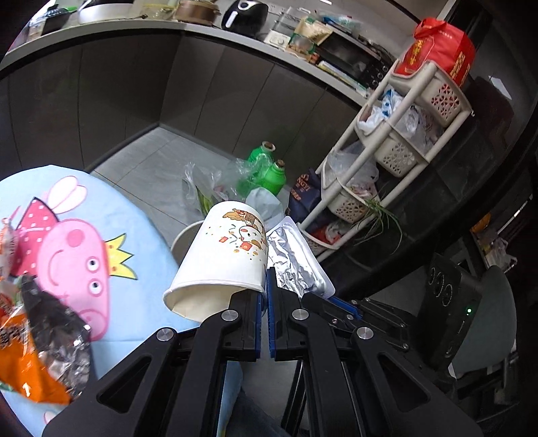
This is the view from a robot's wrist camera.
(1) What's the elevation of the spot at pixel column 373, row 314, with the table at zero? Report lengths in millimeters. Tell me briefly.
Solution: It's 102mm up.
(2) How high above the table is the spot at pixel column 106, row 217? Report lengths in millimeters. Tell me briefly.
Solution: Its height is 0mm.
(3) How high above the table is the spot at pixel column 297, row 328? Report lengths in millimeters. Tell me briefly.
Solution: Its height is 160mm.
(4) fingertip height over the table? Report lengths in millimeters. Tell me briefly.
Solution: I'd estimate 118mm.
